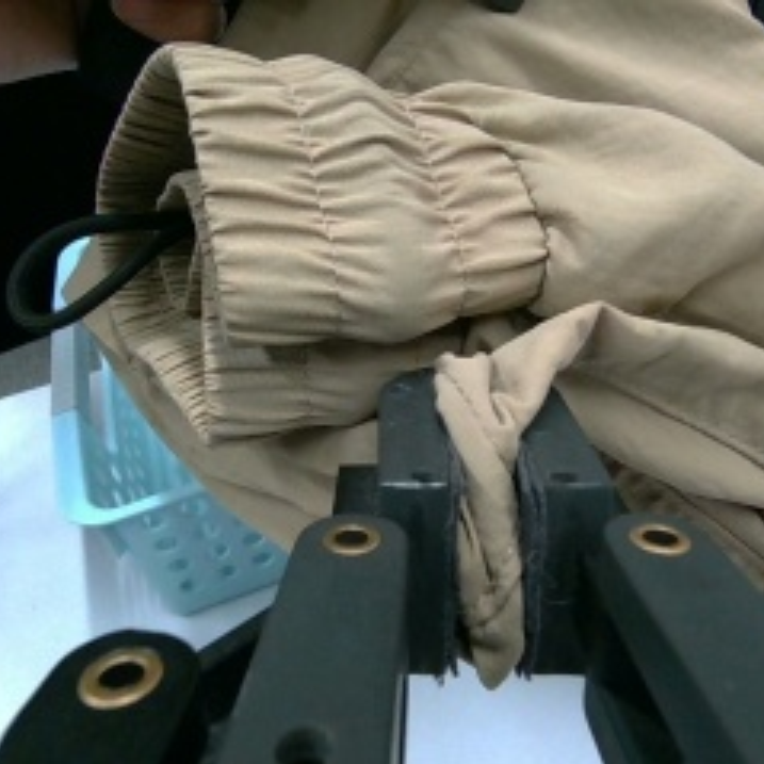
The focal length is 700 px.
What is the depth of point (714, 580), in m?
0.06
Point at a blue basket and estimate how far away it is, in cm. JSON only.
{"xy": [196, 538], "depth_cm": 26.3}
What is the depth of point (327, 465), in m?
0.12
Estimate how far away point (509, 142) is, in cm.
11.6
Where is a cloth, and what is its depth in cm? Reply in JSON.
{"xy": [532, 199], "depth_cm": 11.1}
